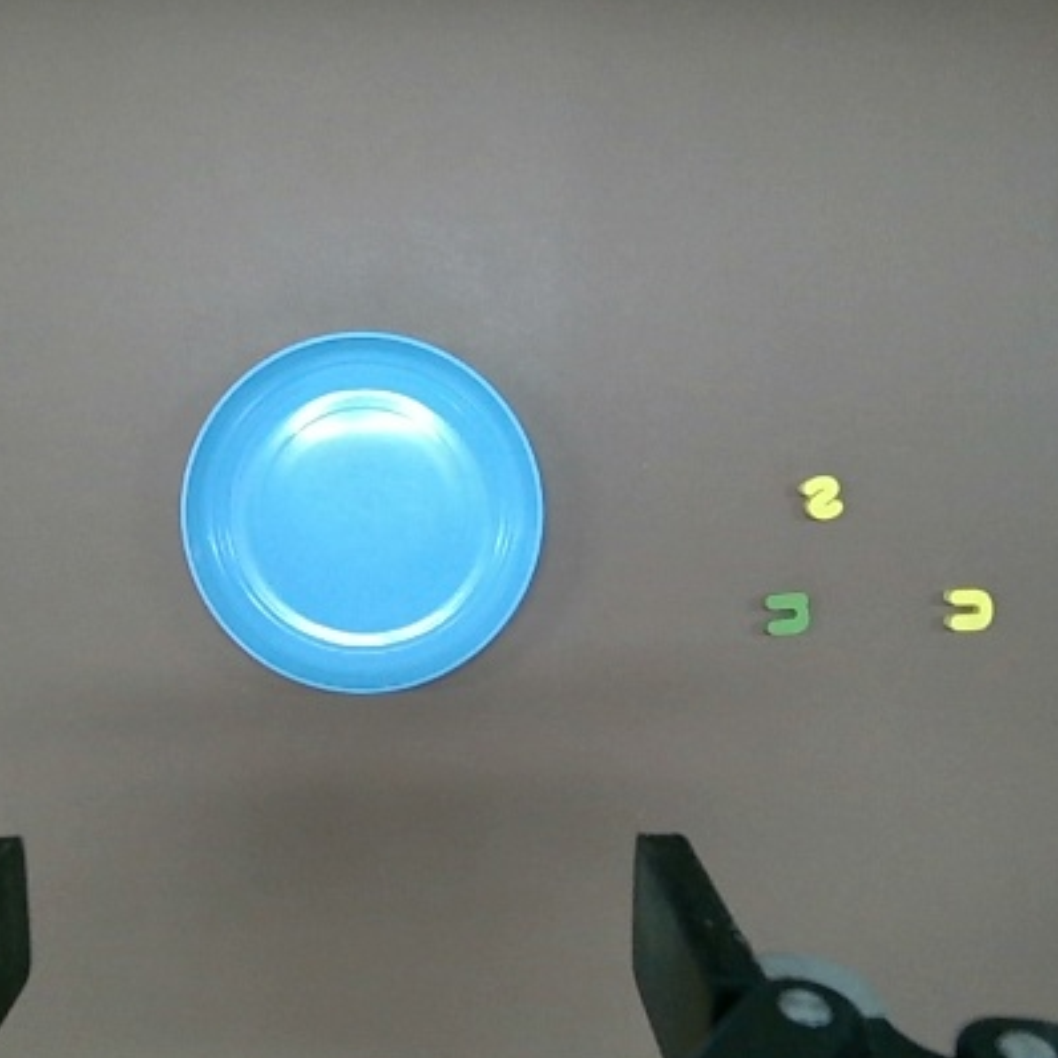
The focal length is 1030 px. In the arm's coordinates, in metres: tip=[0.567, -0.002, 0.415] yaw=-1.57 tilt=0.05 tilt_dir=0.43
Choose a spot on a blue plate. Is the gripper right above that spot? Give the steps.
Blue plate: at (362, 517)
Spot straight below the gripper: (398, 545)
Gap right in the image ≈ -0.020 m
Gap up in the image ≈ 0.016 m
Image right, in the arm's axes = (cos(yaw), sin(yaw)) = (cos(-1.57), sin(-1.57)) = (0.001, -1.000)
Image up, in the arm's axes = (-sin(yaw), cos(yaw)) = (1.000, 0.001)
Move = gap right · image right + gap up · image up = -0.020 · (0.001, -1.000) + 0.016 · (1.000, 0.001) = (0.016, 0.020) m
New position = tip + move = (0.567, -0.002) + (0.016, 0.020) = (0.583, 0.018) m
Distance to move = √(0.016² + 0.020²) = 0.026 m
Lined up (within 0.02 m)? 0.026 ≥ 0.02, so no
